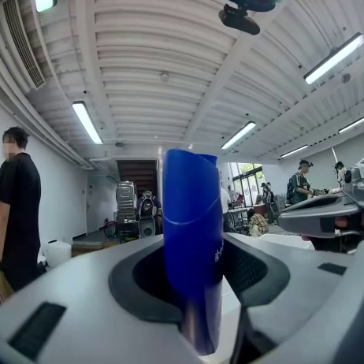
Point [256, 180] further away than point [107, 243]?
yes
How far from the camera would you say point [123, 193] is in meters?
3.50 metres
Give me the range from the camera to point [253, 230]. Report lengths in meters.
2.79 metres
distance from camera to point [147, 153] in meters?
3.57 metres
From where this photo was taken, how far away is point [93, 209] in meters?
4.04 metres
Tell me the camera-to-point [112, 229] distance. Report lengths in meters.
3.90 metres
